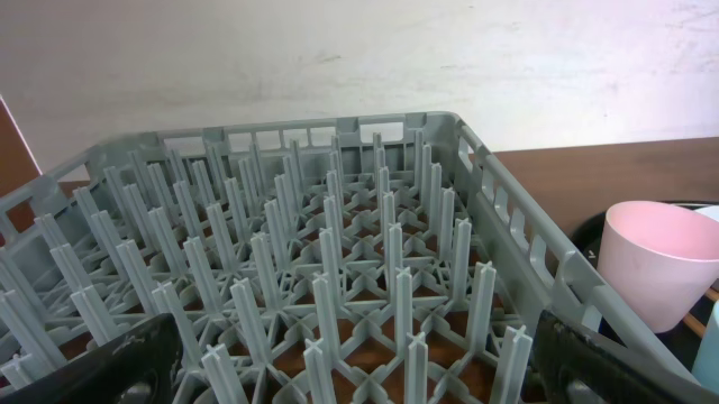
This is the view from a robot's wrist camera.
**Question:** How far must I push the gripper forward so the fingertips line up with the pink cup in inches?
**Answer:** In the gripper's forward direction, the gap from the tips to the pink cup measures 5.2 in.

**Question:** By how much, and which way, is the pink cup off to the side of the gripper in inches?
**Answer:** Seen from the wrist camera, the pink cup is offset from the fingertips by 8.0 in right.

